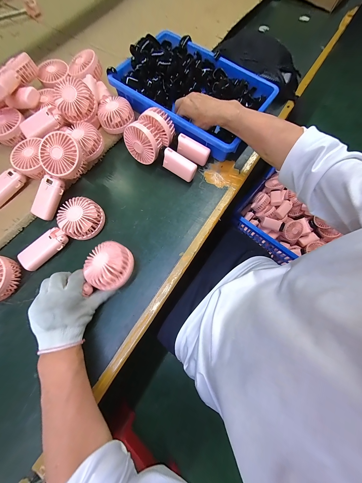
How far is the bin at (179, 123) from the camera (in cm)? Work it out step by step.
Opposite edges: (106, 70), (237, 148)
Actual span ≈ 38.8 cm
Apparent span = √((237 - 106)² + (148 - 70)²) = 152 px
Focal length ≈ 180 px
Depth = focal length × actual span / apparent span = 180 × 38.8 / 152 = 45.9 cm
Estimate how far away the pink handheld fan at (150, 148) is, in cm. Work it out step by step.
Opposite edges: (126, 127), (190, 182)
Actual span ≈ 19.7 cm
Apparent span = √((190 - 126)² + (182 - 127)²) = 84 px
Depth = focal length × actual span / apparent span = 180 × 19.7 / 84 = 42.2 cm
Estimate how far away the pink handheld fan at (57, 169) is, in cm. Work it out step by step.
Opposite edges: (61, 130), (49, 220)
Actual span ≈ 19.6 cm
Apparent span = √((61 - 49)² + (220 - 130)²) = 91 px
Depth = focal length × actual span / apparent span = 180 × 19.6 / 91 = 38.8 cm
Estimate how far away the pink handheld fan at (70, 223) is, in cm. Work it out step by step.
Opposite edges: (17, 258), (102, 209)
Actual span ≈ 20.7 cm
Apparent span = √((102 - 17)² + (258 - 209)²) = 98 px
Depth = focal length × actual span / apparent span = 180 × 20.7 / 98 = 38.0 cm
